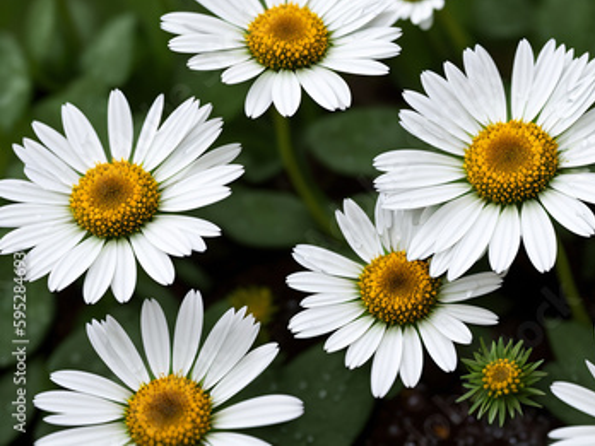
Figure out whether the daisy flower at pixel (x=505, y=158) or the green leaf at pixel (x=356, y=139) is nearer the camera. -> daisy flower
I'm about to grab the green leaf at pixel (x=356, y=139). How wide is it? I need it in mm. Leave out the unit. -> 13
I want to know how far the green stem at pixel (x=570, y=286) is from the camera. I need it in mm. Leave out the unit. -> 273
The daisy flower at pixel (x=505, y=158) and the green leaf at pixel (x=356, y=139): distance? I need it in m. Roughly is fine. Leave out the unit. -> 0.05
